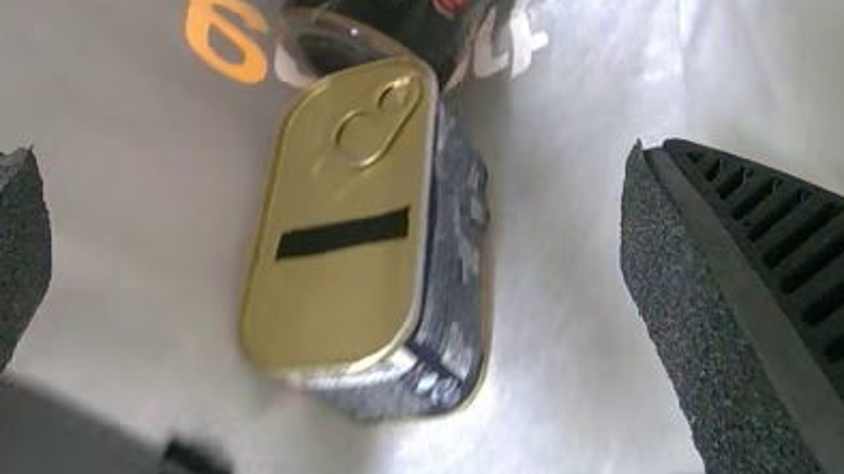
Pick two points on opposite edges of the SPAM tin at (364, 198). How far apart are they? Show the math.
True size: about 11.1 cm
Edge pixels: (364, 65), (364, 421)
Size in the image = 421 - 65 = 356 px
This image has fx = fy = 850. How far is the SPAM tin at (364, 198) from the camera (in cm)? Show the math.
Distance = focal length * true size / size in the image = 850 * 11.1 / 356 = 26.5 cm
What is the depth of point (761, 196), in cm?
9.9
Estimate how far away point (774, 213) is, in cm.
9.4
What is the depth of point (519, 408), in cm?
27.3
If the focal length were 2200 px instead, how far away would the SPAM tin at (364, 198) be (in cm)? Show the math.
Distance = focal length * true size / size in the image = 2200 * 11.1 / 356 = 68.6 cm
